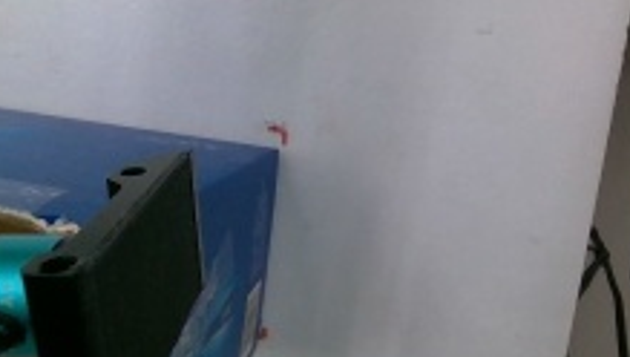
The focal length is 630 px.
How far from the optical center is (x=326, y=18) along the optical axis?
278 mm

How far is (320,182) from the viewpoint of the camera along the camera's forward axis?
28.9 cm

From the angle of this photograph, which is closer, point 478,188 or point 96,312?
point 96,312

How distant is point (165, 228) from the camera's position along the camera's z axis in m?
0.095

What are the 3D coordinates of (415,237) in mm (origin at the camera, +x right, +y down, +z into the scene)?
(47, 27, 286)

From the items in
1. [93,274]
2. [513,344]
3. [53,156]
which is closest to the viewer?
[93,274]

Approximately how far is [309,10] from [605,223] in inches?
29.69

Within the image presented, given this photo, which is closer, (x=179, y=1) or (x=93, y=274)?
(x=93, y=274)

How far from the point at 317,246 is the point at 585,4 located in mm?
161

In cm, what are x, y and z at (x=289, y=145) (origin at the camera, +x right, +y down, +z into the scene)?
(-1.1, -1.5, 28.8)

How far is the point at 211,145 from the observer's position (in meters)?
0.272

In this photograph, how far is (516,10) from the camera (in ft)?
0.873

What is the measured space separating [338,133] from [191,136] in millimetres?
67

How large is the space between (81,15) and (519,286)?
236 millimetres

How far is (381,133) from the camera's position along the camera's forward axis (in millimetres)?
282

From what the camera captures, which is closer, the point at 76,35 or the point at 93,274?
the point at 93,274

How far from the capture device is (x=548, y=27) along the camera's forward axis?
26.5 centimetres

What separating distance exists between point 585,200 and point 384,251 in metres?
0.094

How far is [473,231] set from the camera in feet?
0.925

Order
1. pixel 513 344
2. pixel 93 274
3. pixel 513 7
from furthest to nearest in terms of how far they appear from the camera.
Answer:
pixel 513 344
pixel 513 7
pixel 93 274

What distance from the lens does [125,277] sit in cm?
8.1

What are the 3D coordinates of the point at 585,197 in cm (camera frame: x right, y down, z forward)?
(12.2, 0.8, 27.3)
